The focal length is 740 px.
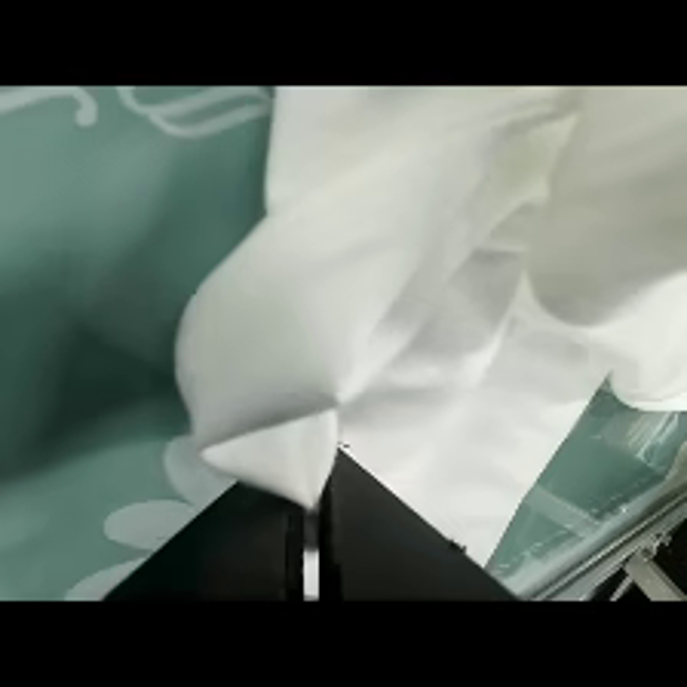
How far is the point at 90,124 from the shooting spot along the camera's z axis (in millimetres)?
104
